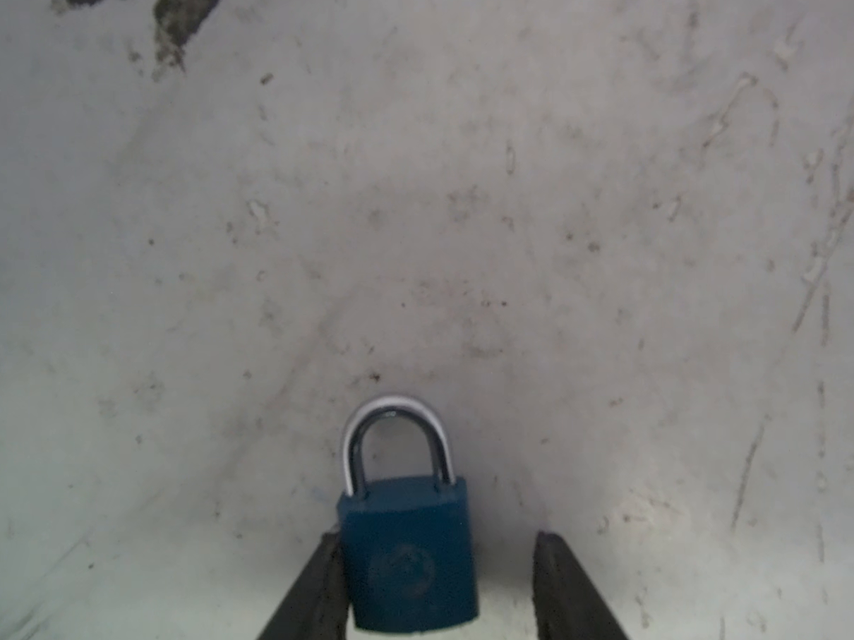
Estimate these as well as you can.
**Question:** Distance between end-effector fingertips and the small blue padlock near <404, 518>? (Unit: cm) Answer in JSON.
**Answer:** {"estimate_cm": 1.6}

